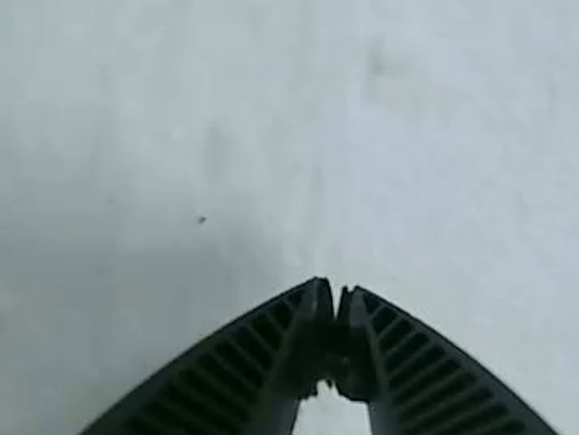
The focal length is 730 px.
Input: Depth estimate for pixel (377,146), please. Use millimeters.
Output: 160
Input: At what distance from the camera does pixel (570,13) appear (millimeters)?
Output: 177
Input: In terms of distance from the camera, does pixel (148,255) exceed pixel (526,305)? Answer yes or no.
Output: no
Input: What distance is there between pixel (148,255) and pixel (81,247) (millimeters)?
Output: 12
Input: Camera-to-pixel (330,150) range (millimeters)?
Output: 156
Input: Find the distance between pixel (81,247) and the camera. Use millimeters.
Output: 141
